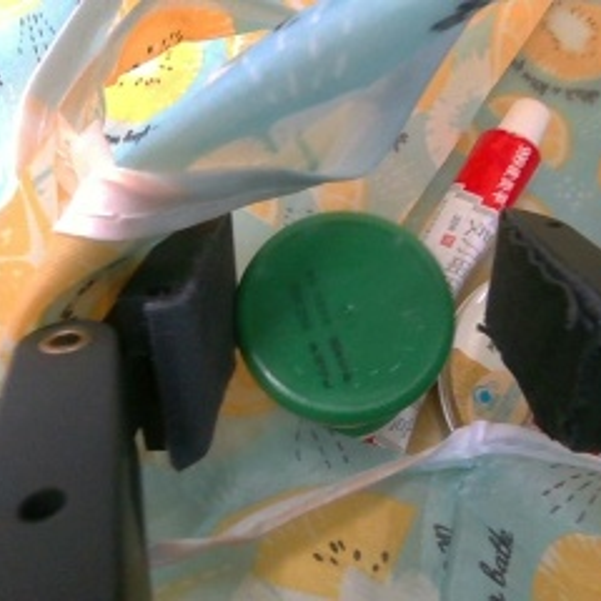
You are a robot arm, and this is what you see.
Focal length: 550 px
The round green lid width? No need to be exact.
38 mm
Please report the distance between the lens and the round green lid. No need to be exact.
94 mm
